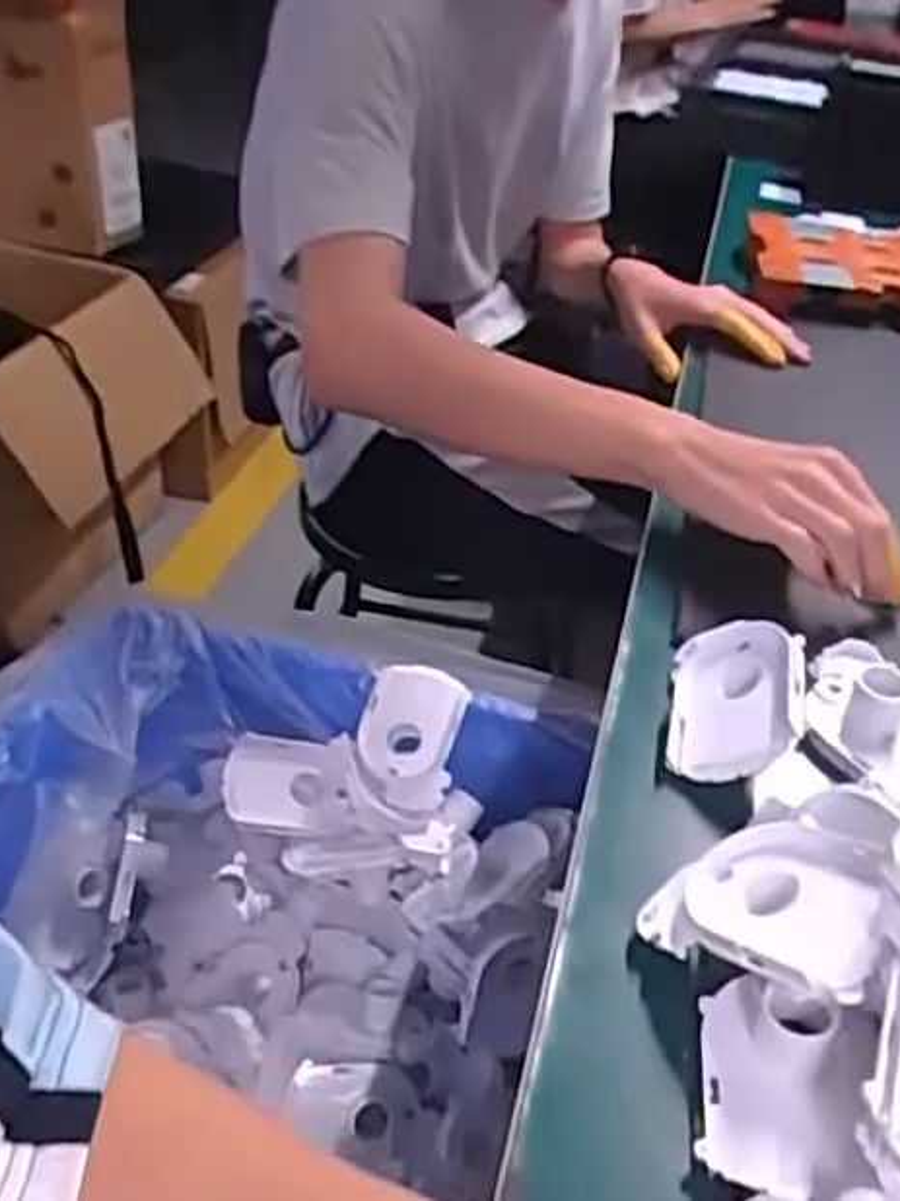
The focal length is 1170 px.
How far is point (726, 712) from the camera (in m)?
0.550
